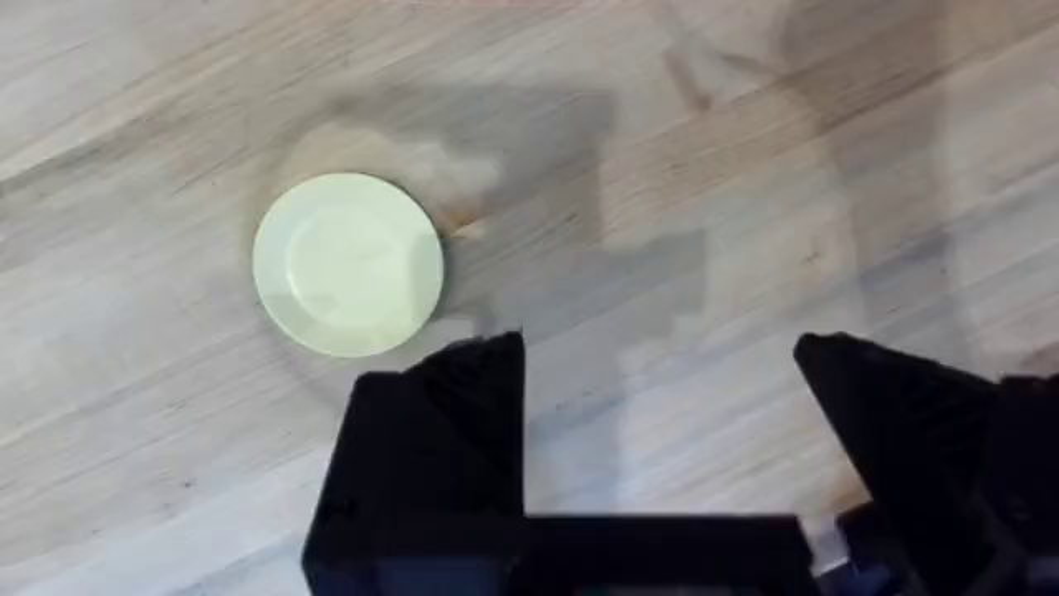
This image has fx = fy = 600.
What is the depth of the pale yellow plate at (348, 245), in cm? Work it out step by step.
Actual size ≈ 11.5 cm
Edges: (253, 265), (442, 265)
Size in the image = 442 - 253 = 189 px
Depth = focal length * actual size / size in the image = 600 * 11.5 / 189 = 36.5 cm
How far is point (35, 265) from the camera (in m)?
0.362
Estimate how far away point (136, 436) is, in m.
0.389
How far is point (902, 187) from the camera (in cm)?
41.2
